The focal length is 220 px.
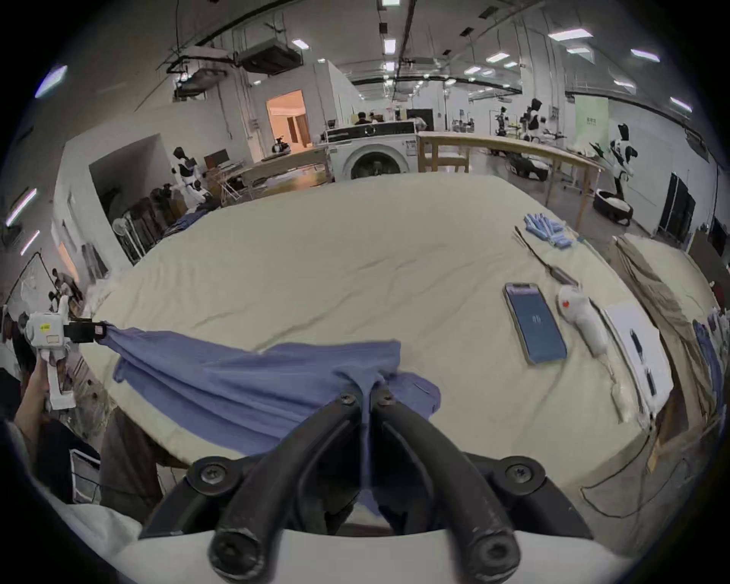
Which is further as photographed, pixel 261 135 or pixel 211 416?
pixel 261 135

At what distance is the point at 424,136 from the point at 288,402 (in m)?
1.521

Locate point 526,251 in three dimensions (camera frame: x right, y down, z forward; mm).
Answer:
(352, -88, 380)

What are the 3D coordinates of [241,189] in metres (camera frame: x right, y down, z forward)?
(-3.166, -2.622, 4.547)

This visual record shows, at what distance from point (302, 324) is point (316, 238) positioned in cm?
28.0

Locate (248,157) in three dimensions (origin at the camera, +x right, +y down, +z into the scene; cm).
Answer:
(-318.1, -365.7, 458.2)

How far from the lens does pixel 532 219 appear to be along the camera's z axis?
1.568 ft

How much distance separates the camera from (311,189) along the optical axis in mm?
987

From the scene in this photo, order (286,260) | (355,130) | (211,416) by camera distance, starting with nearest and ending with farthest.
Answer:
(211,416)
(286,260)
(355,130)

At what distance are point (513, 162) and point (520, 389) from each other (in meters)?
4.362

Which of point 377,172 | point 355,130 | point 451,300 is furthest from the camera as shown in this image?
point 377,172

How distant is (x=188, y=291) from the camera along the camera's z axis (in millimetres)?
441

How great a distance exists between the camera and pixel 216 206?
10.031ft

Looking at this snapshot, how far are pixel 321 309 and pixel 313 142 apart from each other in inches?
253.65

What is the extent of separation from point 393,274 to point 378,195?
0.464m

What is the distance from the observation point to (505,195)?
2.144 ft

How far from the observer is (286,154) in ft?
4.715

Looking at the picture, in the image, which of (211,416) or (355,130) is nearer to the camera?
(211,416)

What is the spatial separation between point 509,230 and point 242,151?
258.26 inches

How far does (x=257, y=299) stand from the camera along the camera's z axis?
374 millimetres

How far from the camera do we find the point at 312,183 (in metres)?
1.643

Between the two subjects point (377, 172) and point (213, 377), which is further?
point (377, 172)

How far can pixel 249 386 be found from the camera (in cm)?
21.7
